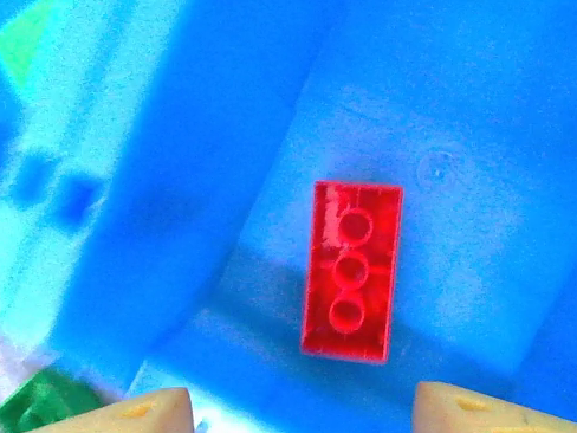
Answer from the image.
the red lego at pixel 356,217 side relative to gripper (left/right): right
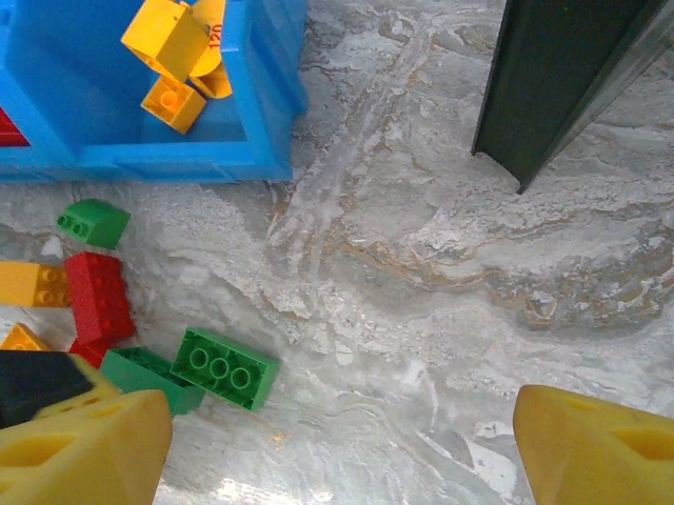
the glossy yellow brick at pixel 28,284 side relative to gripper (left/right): left
